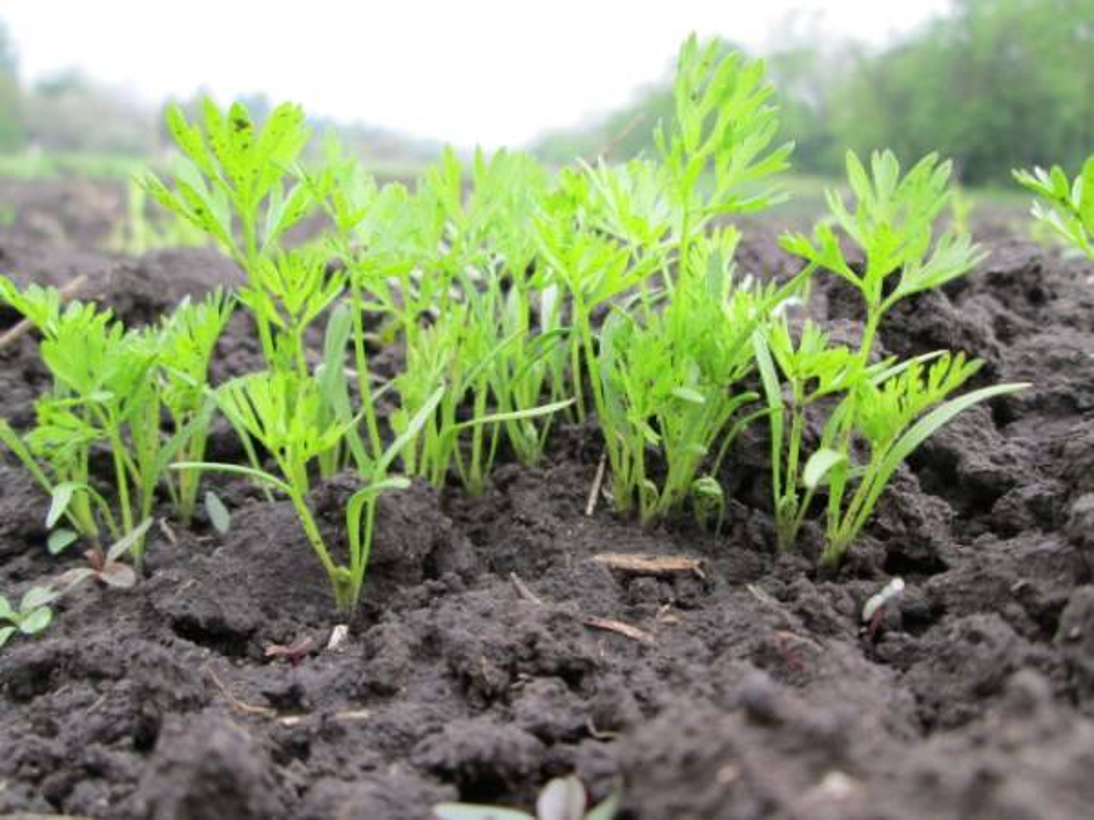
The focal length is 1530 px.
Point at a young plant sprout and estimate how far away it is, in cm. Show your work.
Pixel: (850, 374)
Edge pixels: (821, 560), (923, 159)
Size in the image = √((923 − 821)² + (560 − 159)²) = 414 px
Real size ≈ 7.1 cm
Depth = focal length × real size / size in the image = 1530 × 7.1 / 414 = 26.2 cm
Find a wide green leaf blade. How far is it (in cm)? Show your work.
Pixel: (928, 432)
Edge pixels: (861, 507), (1023, 383)
Size in the image = √((1023 − 861)² + (507 − 383)²) = 204 px
Real size ≈ 3.5 cm
Depth = focal length × real size / size in the image = 1530 × 3.5 / 204 = 26.2 cm
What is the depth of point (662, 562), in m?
0.284
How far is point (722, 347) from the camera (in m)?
0.274
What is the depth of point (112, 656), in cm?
26.6
